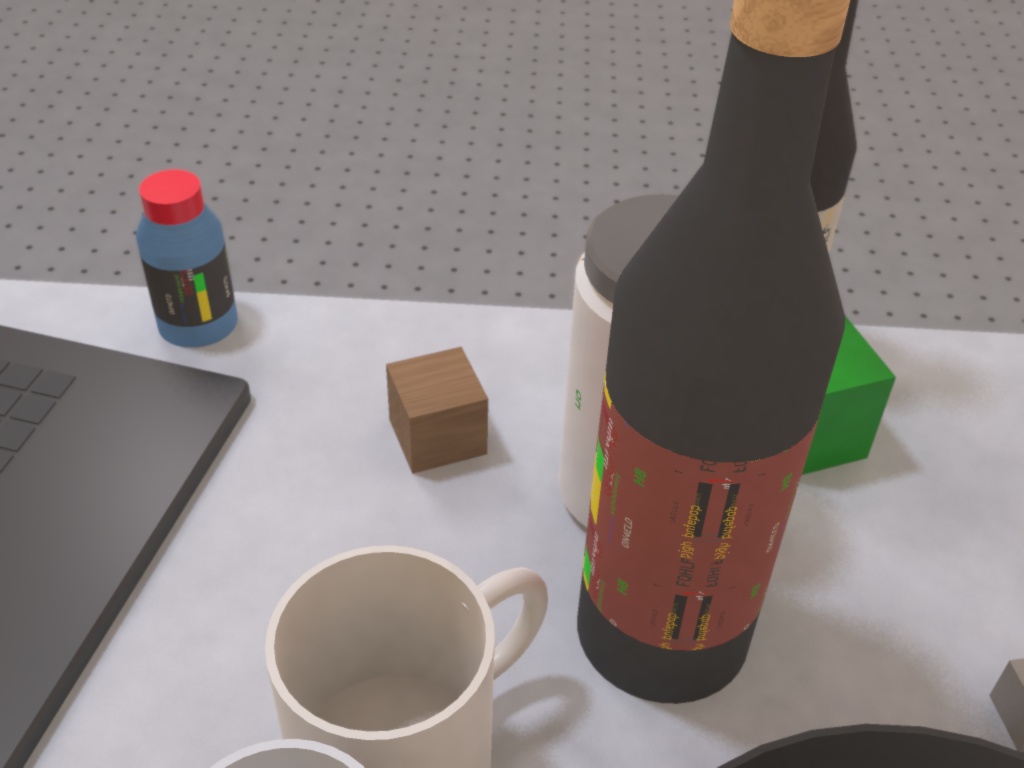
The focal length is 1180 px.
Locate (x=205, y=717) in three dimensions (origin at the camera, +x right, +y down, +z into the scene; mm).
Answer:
(-125, 136, 481)

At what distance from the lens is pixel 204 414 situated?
58.8cm

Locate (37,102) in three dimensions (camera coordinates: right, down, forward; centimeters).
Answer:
(-88.9, -52.8, 220.7)

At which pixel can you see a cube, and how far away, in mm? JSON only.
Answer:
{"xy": [437, 409], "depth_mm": 556}

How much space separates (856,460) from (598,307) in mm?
201

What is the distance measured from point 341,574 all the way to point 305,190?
5.471ft

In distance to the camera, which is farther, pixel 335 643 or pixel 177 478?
pixel 177 478

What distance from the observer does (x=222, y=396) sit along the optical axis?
0.597 meters

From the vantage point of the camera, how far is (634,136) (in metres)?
2.181

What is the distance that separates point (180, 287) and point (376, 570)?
0.787ft

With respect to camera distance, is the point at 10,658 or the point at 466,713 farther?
the point at 10,658

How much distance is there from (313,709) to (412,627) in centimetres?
5.4

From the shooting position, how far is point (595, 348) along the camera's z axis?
1.567 feet

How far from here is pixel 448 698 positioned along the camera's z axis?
1.595 feet

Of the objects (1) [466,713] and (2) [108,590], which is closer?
(1) [466,713]

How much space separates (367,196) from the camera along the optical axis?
2.021m

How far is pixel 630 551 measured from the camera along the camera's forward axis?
0.436 metres

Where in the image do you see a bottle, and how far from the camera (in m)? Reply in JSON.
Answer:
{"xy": [715, 376], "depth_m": 0.363}

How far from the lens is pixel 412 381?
57.0 cm
